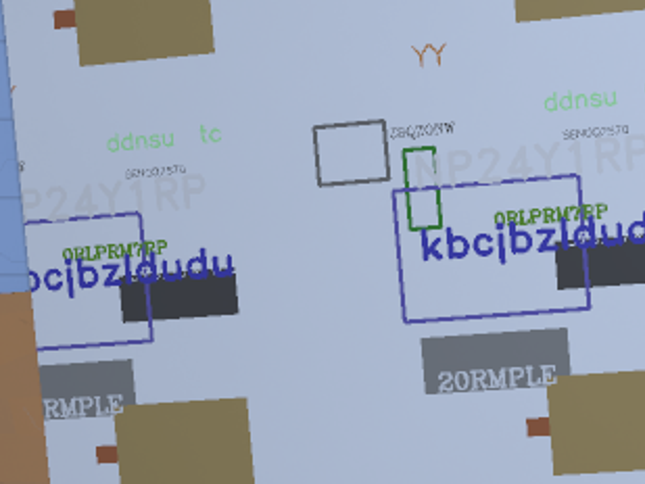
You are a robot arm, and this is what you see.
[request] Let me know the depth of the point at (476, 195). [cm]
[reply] About 20.3 centimeters from the camera.
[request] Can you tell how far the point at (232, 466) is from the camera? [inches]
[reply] That's 8.7 inches.
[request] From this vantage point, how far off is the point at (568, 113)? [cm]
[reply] Maybe 19.7 centimeters.
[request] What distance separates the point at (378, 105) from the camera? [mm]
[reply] Maybe 208 millimeters.
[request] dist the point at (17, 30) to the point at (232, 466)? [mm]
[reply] Around 102 millimeters.
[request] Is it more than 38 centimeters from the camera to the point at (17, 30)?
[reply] No
